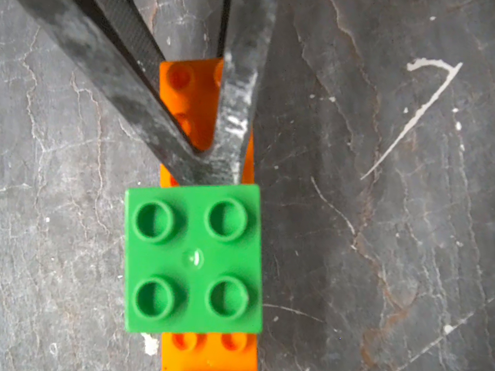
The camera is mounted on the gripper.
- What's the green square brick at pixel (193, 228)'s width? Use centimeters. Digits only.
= 3.1
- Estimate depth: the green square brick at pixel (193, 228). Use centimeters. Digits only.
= 8.4
